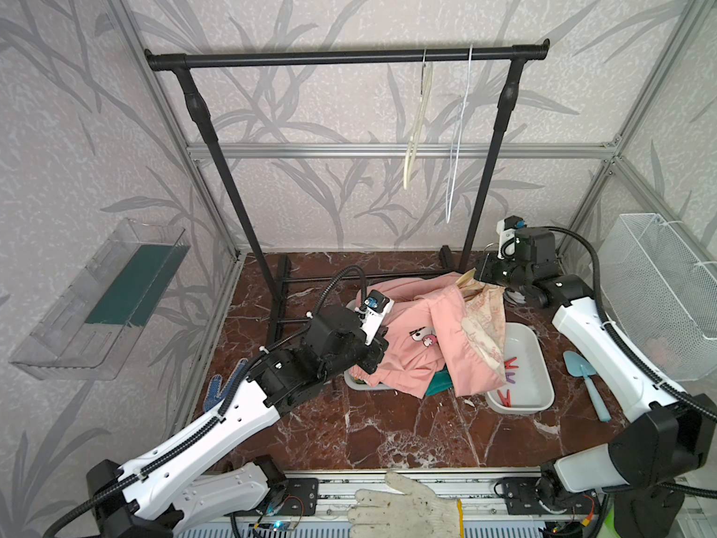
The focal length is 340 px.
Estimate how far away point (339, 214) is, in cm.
115.9
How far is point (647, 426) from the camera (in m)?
0.41
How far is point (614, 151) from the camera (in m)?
0.95
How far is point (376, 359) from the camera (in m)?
0.61
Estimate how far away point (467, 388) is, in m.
0.77
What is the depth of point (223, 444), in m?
0.44
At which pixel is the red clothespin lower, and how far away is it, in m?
(505, 400), 0.882 m
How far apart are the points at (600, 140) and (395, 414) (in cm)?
93.5
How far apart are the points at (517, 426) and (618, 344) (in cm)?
45.8
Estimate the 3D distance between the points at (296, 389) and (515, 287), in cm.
43.6
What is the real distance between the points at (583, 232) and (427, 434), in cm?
84.4
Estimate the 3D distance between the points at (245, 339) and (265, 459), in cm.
41.3
